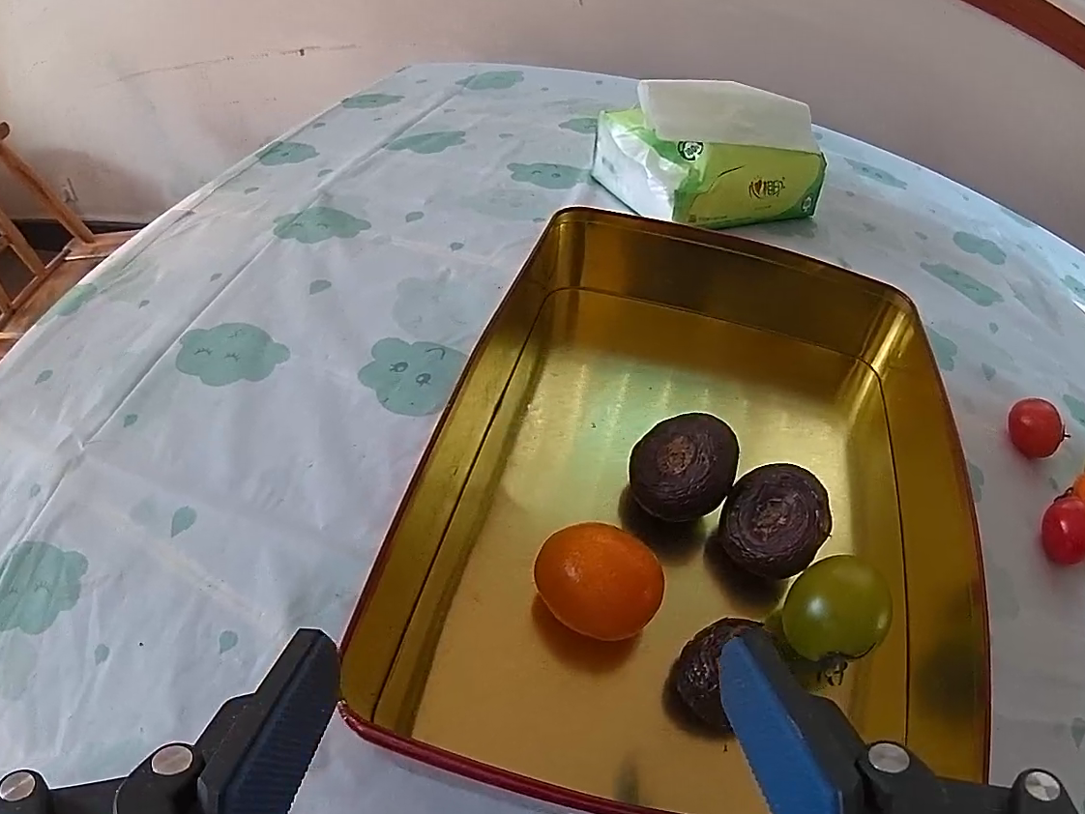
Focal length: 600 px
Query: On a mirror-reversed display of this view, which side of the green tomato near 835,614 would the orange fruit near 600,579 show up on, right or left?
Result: right
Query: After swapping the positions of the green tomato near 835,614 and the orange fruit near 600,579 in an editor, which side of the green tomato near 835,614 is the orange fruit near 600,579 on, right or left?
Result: right
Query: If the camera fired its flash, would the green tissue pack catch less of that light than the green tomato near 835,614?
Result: yes
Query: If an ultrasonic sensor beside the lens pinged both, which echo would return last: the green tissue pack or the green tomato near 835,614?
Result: the green tissue pack
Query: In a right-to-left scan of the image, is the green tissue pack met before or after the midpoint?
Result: before
